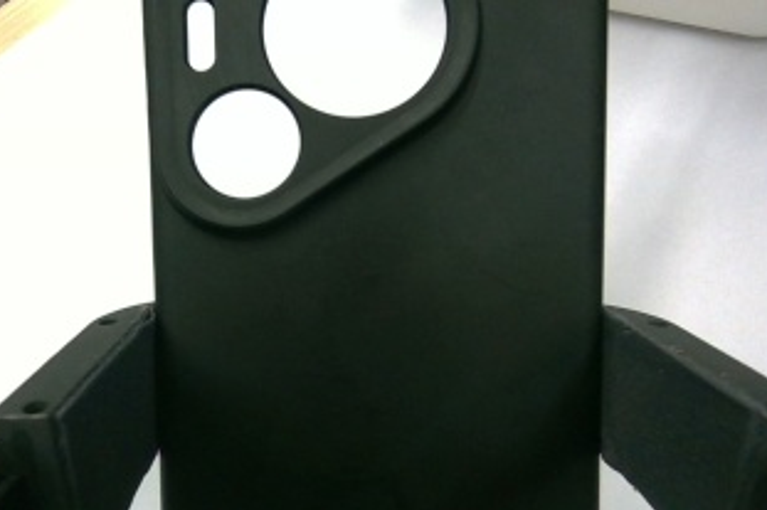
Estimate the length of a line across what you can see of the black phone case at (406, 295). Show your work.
True size ~ 6.9 cm
Opposite edges: (159, 295), (600, 295)
Size in the image = 600 - 159 = 441 px
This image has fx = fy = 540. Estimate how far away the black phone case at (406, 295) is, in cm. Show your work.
Distance from the camera = focal length * true size / size in the image = 540 * 6.9 / 441 = 8.4 cm
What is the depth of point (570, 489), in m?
0.085
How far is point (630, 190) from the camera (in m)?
0.217
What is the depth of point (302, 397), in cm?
8.3
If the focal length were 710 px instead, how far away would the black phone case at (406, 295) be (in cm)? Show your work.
Distance from the camera = focal length * true size / size in the image = 710 * 6.9 / 441 = 11.1 cm
